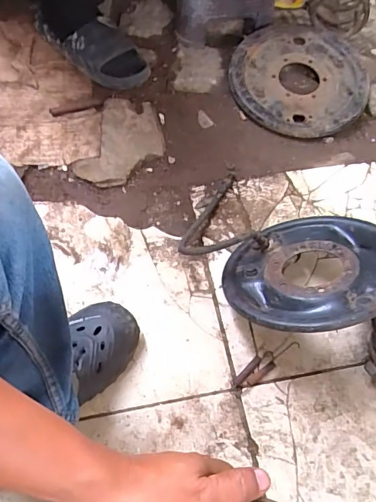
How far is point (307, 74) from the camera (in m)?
0.963
